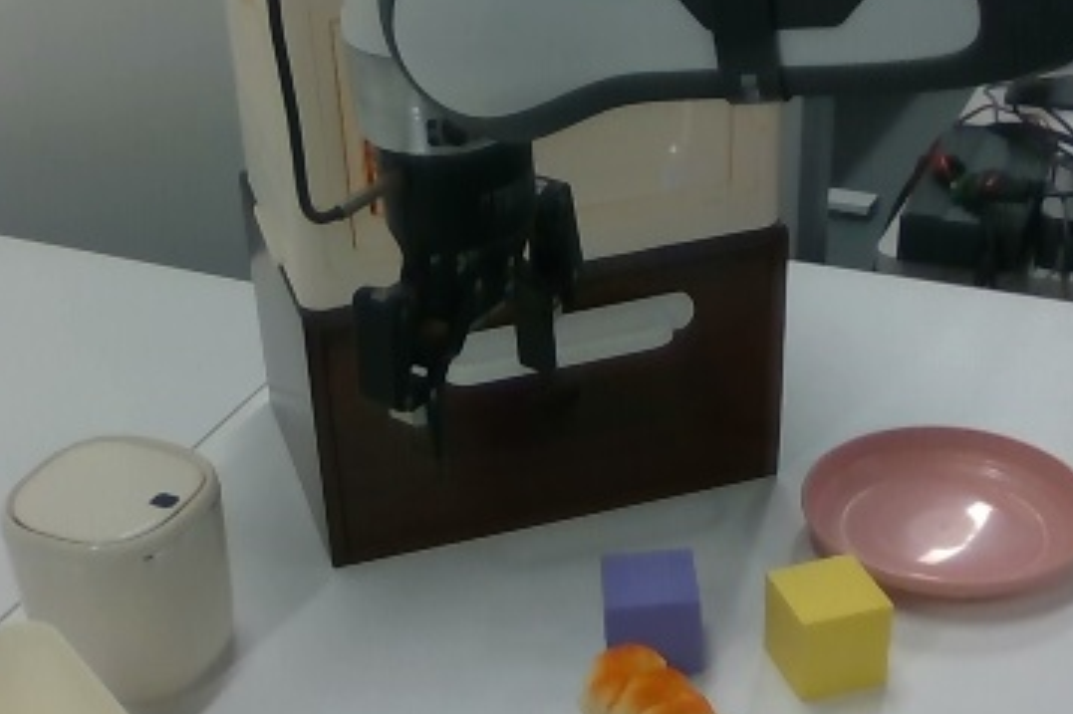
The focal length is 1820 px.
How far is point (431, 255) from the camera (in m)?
0.858
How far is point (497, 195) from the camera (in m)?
0.840
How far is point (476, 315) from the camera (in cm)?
89.9
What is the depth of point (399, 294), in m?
0.858
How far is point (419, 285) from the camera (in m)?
0.868
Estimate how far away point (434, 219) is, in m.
0.845
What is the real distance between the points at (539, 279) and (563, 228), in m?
0.032
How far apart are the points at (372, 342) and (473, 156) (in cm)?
10.0
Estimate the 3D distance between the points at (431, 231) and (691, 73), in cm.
22.3
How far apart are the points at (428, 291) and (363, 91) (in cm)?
10.2
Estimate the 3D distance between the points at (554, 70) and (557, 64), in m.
0.003
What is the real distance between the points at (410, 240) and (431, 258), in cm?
1.3
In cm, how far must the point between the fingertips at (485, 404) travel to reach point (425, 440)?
5.6
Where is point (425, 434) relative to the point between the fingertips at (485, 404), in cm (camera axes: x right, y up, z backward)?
-3.2, -1.6, 4.3
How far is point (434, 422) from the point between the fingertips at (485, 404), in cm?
5.6
